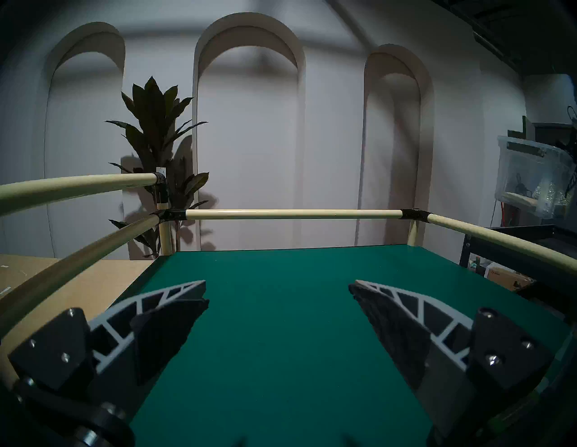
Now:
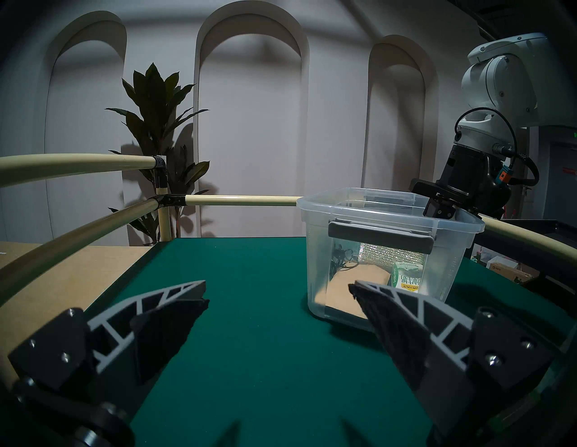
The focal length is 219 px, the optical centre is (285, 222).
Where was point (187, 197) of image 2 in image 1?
[187, 212]
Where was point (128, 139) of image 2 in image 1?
[127, 151]
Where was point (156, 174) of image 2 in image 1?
[157, 190]
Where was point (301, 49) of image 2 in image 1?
[297, 60]
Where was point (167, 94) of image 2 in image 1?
[167, 107]
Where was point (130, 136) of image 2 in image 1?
[130, 148]
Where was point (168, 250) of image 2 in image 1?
[169, 264]
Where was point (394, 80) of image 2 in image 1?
[390, 89]
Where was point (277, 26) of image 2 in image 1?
[273, 37]
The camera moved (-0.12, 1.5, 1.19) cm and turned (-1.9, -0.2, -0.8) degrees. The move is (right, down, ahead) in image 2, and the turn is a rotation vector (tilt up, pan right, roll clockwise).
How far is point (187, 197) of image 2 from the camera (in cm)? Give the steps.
Same point in image 1: (187, 212)
Lens distortion: small
With the camera's turn undone = (187, 212) rotated by (1.9, 0.2, 0.8) degrees = (188, 203)
Disparity in y = 203 − 197 = 6 px, too small to triangulate
Depth ≈ 55.6 cm
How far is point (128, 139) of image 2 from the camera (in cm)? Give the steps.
Same point in image 1: (127, 151)
Lens distortion: too large to triangulate
Depth ≈ 140.6 cm
